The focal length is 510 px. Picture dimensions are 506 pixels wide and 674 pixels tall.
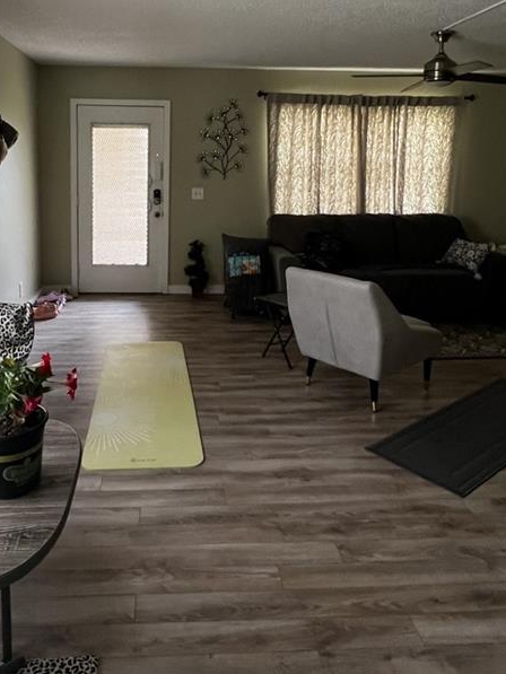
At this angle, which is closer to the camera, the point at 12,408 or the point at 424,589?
the point at 12,408

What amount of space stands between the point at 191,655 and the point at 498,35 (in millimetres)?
4270

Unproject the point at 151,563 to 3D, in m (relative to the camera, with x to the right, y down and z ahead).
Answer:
(-0.41, 0.81, 2.13)

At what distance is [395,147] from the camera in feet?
17.9

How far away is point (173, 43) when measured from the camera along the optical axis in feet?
12.2

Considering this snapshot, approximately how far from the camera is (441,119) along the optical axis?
17.9ft

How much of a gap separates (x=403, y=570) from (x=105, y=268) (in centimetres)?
421

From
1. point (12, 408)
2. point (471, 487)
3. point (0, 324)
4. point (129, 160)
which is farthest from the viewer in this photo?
point (129, 160)

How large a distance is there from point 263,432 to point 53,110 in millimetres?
3913

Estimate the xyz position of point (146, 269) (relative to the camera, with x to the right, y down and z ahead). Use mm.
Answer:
(-1215, -799, 5539)

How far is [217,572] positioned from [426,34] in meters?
3.78

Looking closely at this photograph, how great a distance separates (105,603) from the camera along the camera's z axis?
6.39 ft

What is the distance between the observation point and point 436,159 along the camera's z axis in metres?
5.61

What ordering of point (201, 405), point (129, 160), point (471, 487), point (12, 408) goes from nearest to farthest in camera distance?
1. point (12, 408)
2. point (471, 487)
3. point (201, 405)
4. point (129, 160)

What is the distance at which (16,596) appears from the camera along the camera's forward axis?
6.36 feet

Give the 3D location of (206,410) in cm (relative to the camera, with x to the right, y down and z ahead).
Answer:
(-32, 40, 331)

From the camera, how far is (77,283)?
5491mm

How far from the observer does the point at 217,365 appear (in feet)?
13.0

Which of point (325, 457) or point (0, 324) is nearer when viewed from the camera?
point (0, 324)

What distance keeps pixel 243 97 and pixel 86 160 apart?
71.4 inches

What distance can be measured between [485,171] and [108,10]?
457 centimetres

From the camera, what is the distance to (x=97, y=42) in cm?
364

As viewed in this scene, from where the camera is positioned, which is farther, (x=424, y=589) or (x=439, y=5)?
(x=439, y=5)
